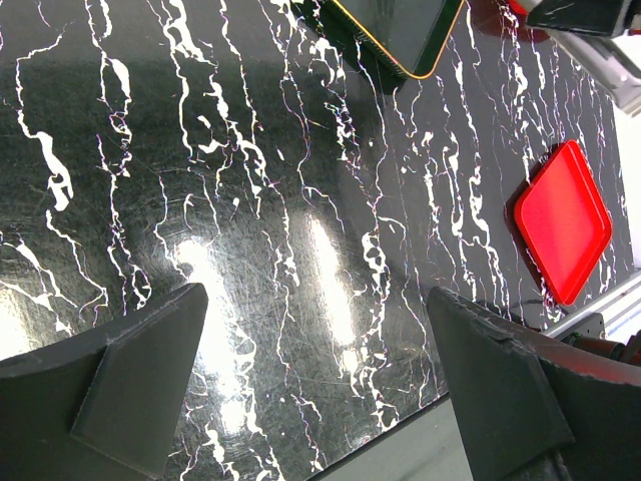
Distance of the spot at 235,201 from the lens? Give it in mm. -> It's 323 millimeters away.
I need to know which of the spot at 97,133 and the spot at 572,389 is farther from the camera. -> I think the spot at 97,133.
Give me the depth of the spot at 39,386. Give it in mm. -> That's 62 millimeters.
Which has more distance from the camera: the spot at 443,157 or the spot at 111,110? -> The more distant is the spot at 443,157.
